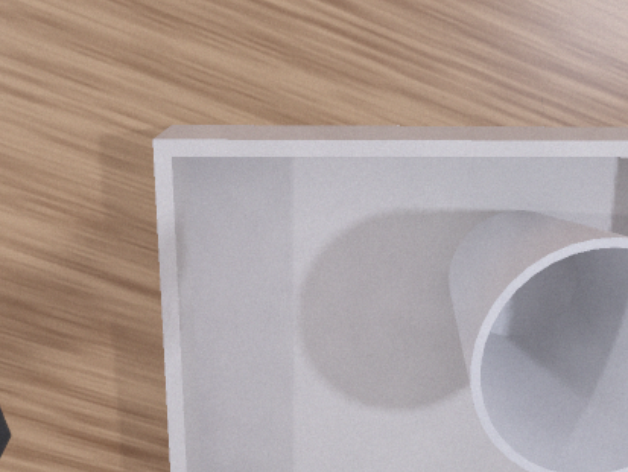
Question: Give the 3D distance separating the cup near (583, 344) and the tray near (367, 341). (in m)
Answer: ~0.087 meters

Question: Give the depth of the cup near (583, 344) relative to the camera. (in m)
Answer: ~0.280 meters

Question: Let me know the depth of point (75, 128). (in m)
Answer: ~0.280 meters

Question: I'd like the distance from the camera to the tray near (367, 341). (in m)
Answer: ~0.305 meters

